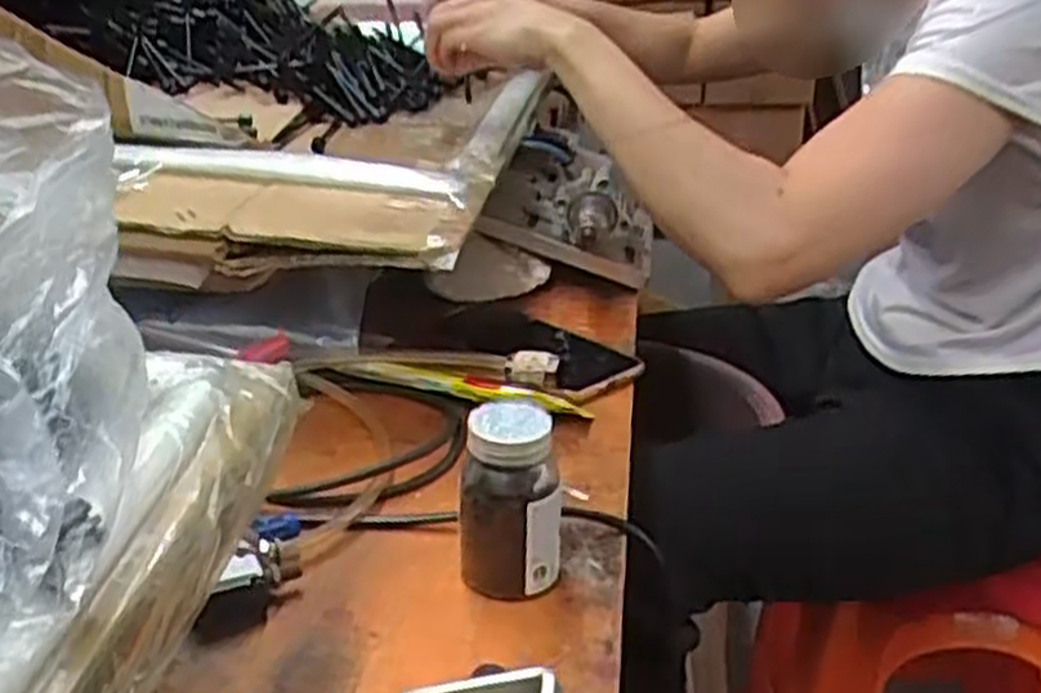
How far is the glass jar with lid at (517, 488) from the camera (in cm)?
48.1
